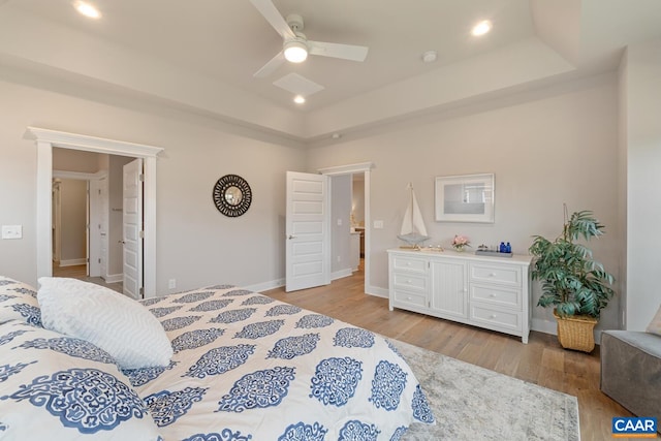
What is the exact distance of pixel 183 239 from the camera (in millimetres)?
4008

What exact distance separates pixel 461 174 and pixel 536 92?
1163mm

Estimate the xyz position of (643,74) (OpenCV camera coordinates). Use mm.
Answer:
(2577, -1197, 2393)

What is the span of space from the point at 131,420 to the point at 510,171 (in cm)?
395

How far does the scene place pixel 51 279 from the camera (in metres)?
1.26

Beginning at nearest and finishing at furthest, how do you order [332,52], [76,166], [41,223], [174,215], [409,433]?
[409,433] → [332,52] → [41,223] → [174,215] → [76,166]

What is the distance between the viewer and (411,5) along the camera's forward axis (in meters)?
2.51

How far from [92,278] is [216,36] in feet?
17.9

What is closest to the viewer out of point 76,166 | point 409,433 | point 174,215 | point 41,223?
point 409,433

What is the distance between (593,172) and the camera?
300 centimetres

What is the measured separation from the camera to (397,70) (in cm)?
366

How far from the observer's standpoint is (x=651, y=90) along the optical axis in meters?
2.37

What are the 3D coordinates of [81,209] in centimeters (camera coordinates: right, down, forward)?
(-614, -28, 716)

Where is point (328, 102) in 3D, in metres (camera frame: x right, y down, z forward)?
(-0.02, -1.90, 4.69)

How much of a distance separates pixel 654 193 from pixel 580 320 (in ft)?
4.06

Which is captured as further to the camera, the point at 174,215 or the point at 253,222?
the point at 253,222

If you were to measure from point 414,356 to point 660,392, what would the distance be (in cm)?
153

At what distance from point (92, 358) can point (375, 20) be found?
313cm

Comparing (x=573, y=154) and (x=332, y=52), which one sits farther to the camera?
(x=573, y=154)

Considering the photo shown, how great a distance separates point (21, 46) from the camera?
2645 mm

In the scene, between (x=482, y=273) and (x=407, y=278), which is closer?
(x=482, y=273)

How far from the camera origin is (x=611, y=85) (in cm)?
290

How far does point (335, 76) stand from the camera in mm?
3791
